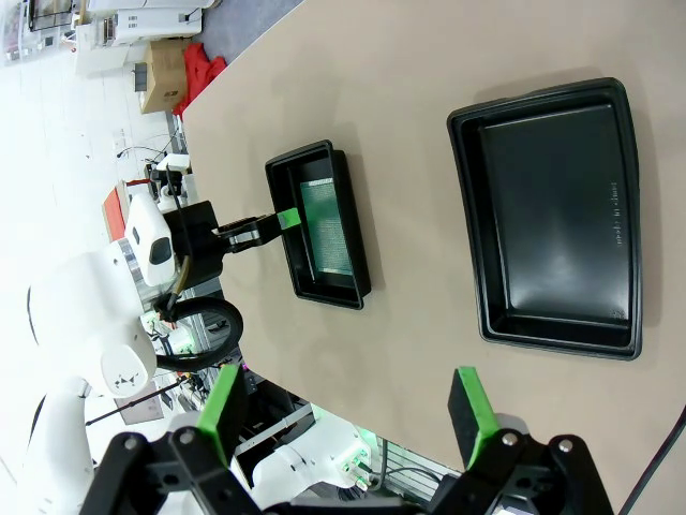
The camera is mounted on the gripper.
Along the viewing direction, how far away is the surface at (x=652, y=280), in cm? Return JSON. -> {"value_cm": 21.2}
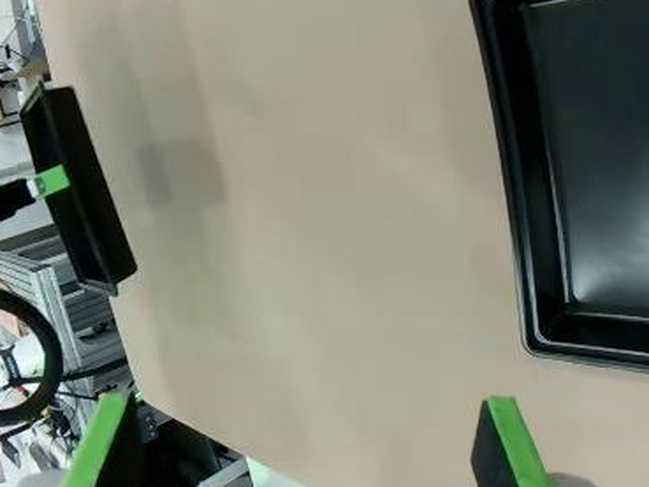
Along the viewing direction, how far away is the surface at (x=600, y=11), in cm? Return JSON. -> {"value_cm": 25.8}
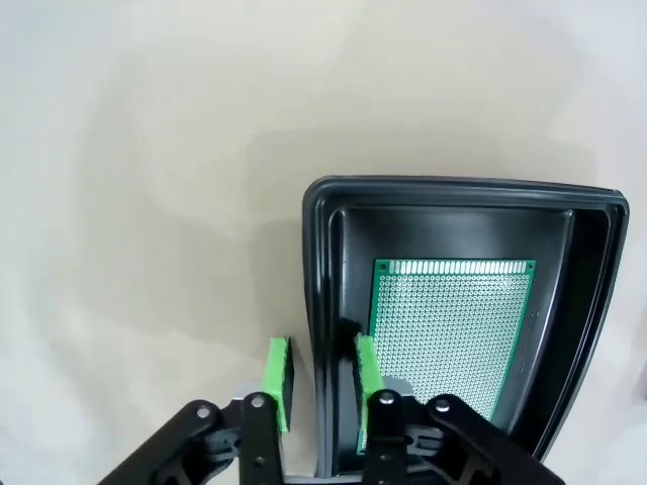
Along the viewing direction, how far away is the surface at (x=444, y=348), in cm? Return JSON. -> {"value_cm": 16.7}
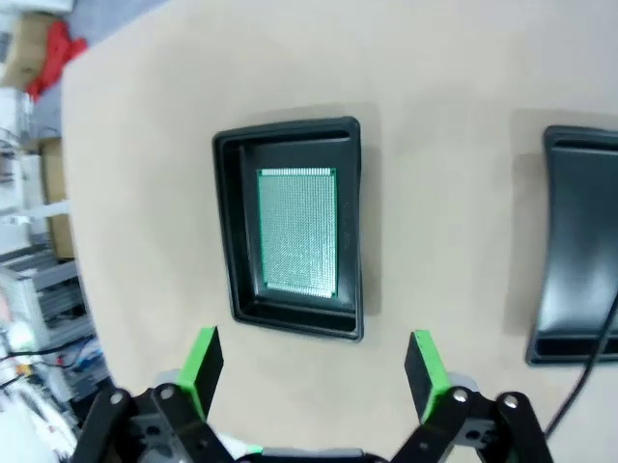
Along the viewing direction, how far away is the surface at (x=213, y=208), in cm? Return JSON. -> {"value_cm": 35.6}
